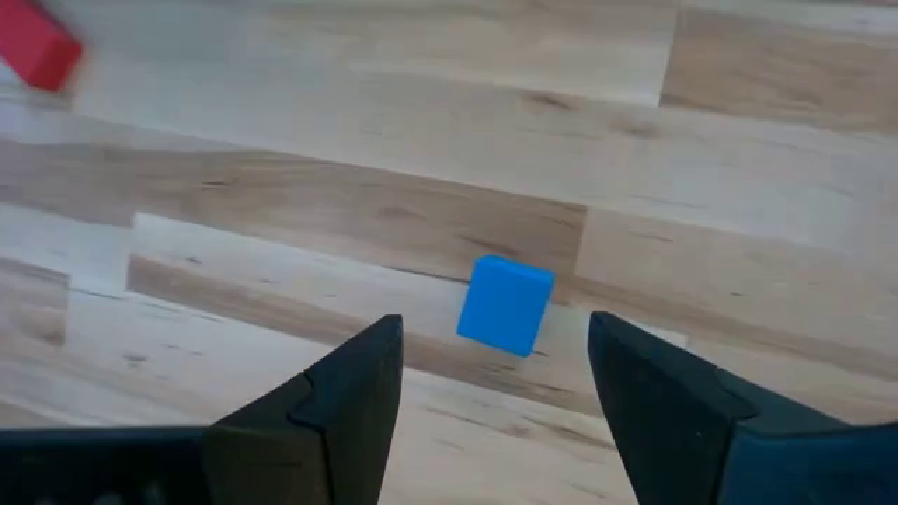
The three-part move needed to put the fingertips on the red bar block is 22.9 centimetres to the left, 7.4 centimetres up and 16.2 centimetres forward.
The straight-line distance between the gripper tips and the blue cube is 6.4 centimetres.
